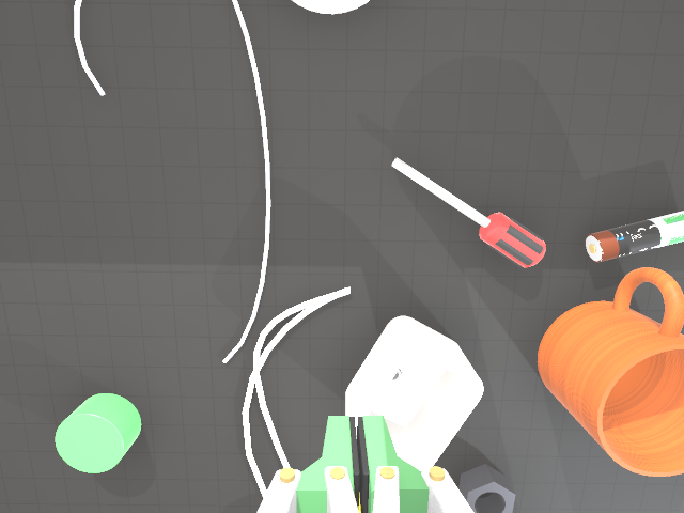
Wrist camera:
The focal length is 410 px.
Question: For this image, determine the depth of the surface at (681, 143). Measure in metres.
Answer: 0.291

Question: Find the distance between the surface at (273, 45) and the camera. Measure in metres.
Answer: 0.277

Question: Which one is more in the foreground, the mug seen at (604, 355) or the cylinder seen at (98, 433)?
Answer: mug

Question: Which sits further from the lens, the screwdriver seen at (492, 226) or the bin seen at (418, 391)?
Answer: bin

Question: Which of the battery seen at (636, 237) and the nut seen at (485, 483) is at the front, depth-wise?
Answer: battery

